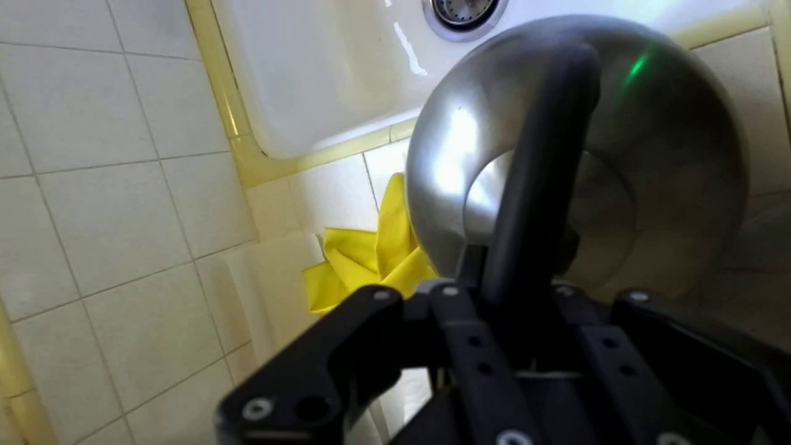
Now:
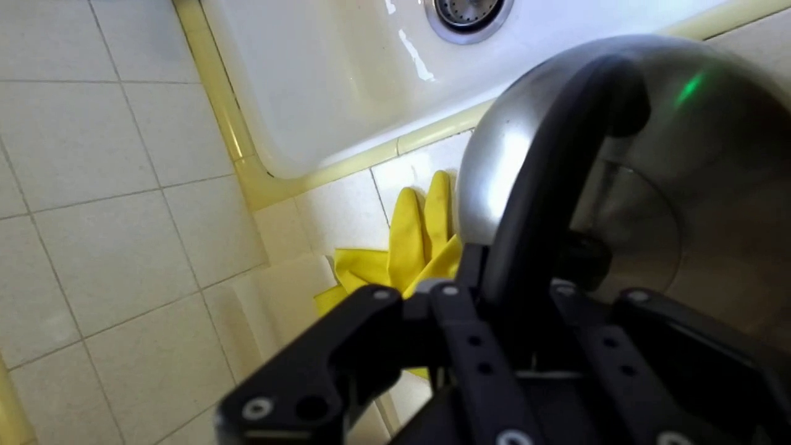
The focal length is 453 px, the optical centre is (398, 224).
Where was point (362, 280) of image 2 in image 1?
[349, 259]
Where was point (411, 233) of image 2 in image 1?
[399, 217]
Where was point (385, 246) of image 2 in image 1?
[374, 228]
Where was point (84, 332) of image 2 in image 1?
[83, 292]
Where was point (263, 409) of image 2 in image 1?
on the gripper
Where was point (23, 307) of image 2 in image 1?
[27, 264]
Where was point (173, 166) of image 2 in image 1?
[172, 139]
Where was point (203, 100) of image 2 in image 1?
[203, 77]
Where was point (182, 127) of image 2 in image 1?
[182, 101]
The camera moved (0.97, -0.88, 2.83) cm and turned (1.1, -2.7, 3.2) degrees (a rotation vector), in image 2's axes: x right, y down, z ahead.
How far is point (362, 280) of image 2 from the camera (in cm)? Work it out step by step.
In image 1: (349, 259)
Lens distortion: small
Corrected for the turn = (349, 259) rotated by (-1.1, 2.7, -3.2) degrees = (373, 270)
Disparity in x = 373 - 362 = 11 px
Pixels from centre = 373 - 398 = -25 px
Depth = (focal length × move right - pixels from centre × move ahead) / disparity = (453 × 0.97 - (-25) × 2.83) / 11 = (439.41 - (-70.75)) / 11 = 510.16 / 11 = 46.4 cm
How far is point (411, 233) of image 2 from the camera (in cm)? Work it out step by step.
In image 1: (399, 217)
Lens distortion: small
Corrected for the turn = (399, 217) rotated by (-1.1, 2.7, -3.2) degrees = (420, 225)
Disparity in x = 420 - 411 = 9 px, too small to triangulate
Depth ≈ 39.5 cm
